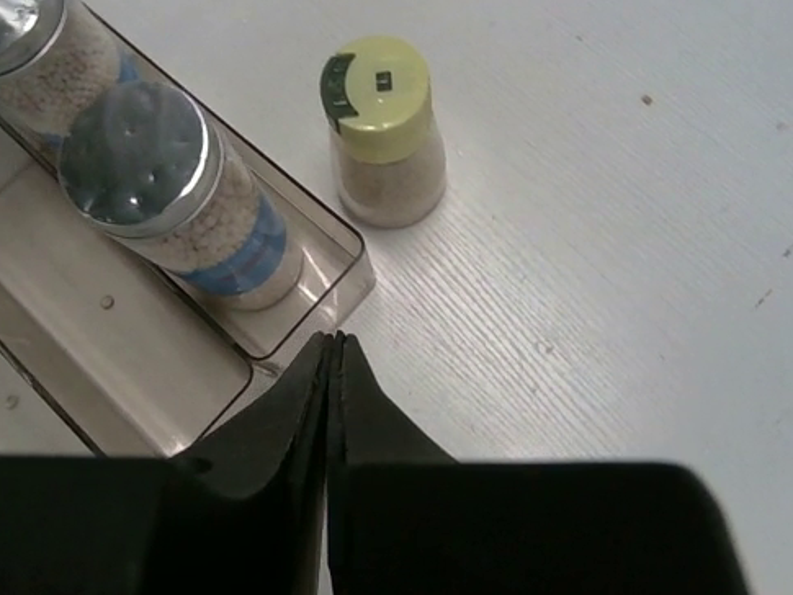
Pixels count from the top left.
The distance between the camera and the silver-lidded bottle at (152, 170) comes out to 222 millimeters.
The estimated width of the silver-lidded bottle at (152, 170) is 51 millimeters.
The yellow-green cap has a width of 46 millimeters.
